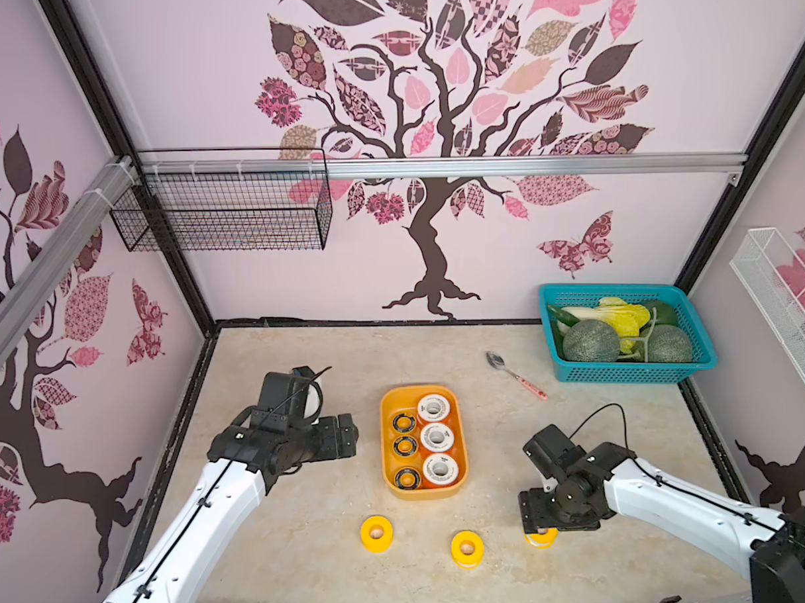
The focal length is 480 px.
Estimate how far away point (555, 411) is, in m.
1.06
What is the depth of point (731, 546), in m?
0.47
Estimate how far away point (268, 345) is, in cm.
121.3
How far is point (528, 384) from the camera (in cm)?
110.4
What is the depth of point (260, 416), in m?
0.62
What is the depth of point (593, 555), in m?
0.86
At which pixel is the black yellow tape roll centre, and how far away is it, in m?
(409, 478), 0.946 m
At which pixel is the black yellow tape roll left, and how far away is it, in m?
(405, 447), 1.002 m
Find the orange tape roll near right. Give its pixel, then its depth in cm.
(438, 469), 92.9 cm
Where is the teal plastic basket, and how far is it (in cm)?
(595, 332), 102.7 cm
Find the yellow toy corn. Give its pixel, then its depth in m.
(628, 320), 1.109 m
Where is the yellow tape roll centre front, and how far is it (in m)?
(473, 560), 0.848 m
